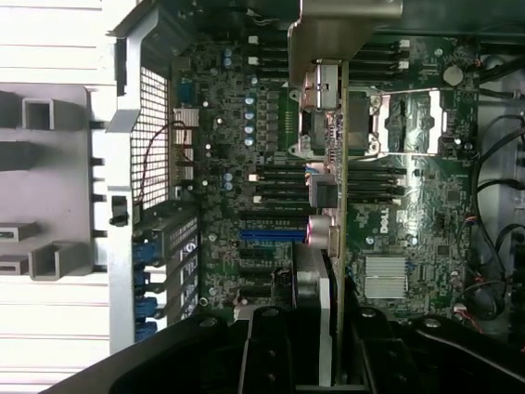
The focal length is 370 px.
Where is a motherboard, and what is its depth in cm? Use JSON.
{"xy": [250, 143], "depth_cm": 36.5}
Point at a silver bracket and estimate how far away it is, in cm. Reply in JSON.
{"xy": [343, 8], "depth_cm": 8.9}
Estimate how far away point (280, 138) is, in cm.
37.3
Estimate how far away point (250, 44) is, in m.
0.354
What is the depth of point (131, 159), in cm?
22.8
